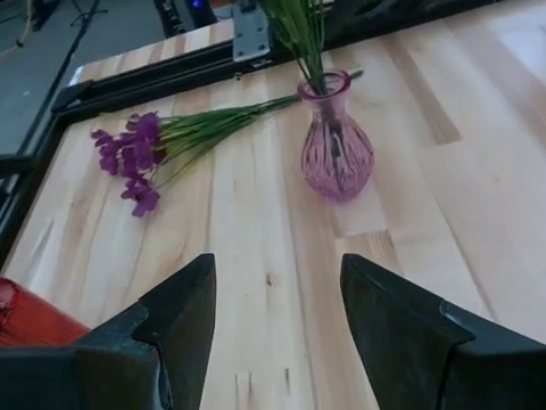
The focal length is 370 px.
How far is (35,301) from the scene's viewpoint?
22.1cm

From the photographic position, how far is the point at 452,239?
11.34 inches

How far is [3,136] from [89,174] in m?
2.55

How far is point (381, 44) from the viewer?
472mm

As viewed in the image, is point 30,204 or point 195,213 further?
point 30,204

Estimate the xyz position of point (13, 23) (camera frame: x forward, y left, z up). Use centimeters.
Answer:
(388.2, 290.5, 203.0)

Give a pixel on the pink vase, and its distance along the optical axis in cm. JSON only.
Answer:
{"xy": [334, 148], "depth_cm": 29.0}

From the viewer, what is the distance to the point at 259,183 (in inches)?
14.60

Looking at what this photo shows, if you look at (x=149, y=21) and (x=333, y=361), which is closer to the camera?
(x=333, y=361)

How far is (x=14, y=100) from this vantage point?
269.2cm

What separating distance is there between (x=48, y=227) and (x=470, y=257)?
42.3 centimetres

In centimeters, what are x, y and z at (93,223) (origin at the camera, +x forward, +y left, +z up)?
(39.2, 19.8, -2.1)

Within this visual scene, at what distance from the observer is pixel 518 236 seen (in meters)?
0.28

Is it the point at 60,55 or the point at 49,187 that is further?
the point at 60,55

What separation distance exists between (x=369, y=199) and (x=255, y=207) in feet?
0.34

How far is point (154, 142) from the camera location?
1.298 ft

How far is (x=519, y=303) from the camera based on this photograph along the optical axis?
25.0 centimetres

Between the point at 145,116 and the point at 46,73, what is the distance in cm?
311.3
